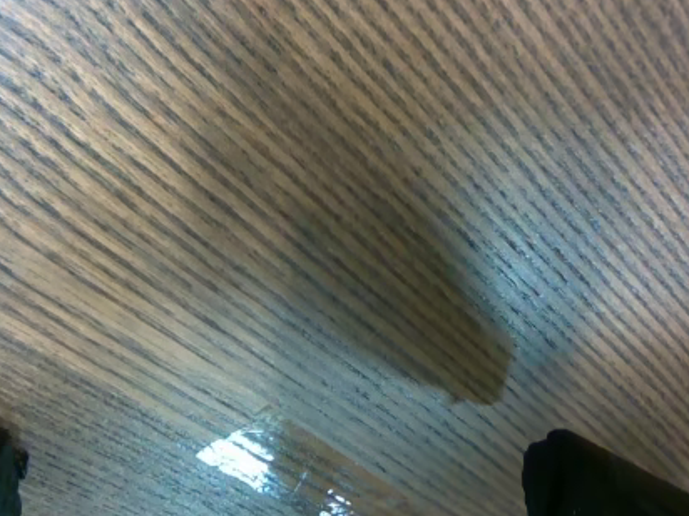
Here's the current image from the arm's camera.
Could you tell me how far apart the spot at (648, 144) and the spot at (634, 339) really are (inches)? -> 1.6 inches
Which of these is closer to the viewer: the spot at (634, 339) or the spot at (206, 242)? -> the spot at (206, 242)
From this vantage point, how far off is the spot at (106, 481) (inches)? -> 3.9 inches
How far away from the viewer does the spot at (328, 288) sit (inches)? -> 3.5 inches
